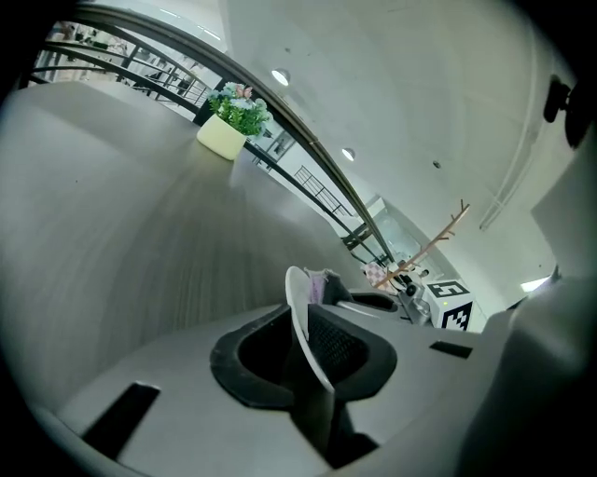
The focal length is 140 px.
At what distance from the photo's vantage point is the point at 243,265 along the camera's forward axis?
0.156 m

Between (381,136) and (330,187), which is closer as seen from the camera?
(381,136)

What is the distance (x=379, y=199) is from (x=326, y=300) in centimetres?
564.8

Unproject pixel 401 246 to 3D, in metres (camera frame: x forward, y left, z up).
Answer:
(4.865, -4.079, -0.433)

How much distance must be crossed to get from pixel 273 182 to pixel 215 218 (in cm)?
42.9

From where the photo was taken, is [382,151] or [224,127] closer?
[224,127]

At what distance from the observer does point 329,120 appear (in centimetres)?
479.9

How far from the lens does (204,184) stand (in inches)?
7.75

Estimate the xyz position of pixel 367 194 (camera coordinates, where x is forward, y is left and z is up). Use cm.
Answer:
(476.5, -254.5, 152.0)

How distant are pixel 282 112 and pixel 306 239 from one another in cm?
54.3

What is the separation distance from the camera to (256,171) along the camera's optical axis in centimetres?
47.3

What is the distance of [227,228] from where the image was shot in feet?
0.577

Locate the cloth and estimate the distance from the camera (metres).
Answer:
(317,284), 0.188 metres

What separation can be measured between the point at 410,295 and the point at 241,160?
56.3cm

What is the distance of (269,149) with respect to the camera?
661.9 cm

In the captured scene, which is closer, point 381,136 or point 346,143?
point 381,136

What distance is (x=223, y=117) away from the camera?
264mm

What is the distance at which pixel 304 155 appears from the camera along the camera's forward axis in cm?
647.4
